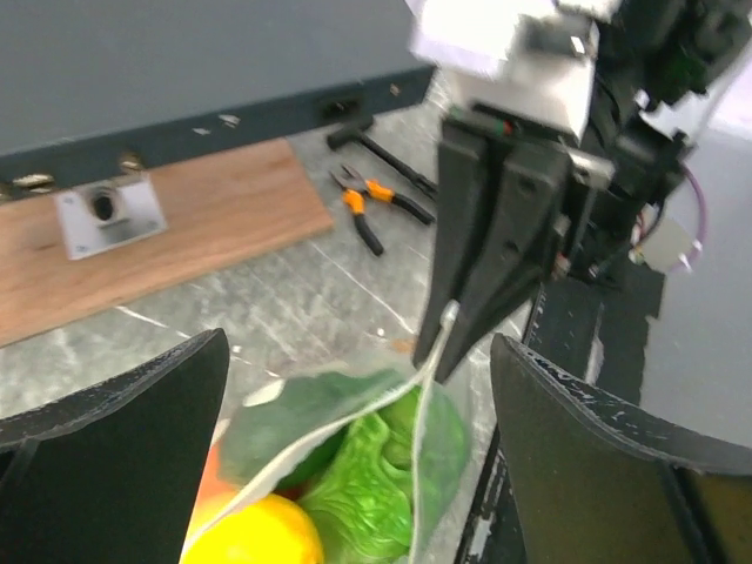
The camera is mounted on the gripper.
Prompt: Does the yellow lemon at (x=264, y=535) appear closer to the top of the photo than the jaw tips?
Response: No.

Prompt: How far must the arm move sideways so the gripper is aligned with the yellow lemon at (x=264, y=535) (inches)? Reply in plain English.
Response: The arm's lateral step to align the jaws with the yellow lemon at (x=264, y=535) is 2 in to the left.

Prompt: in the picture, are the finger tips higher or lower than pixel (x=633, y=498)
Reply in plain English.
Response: The finger tips are higher in the picture.

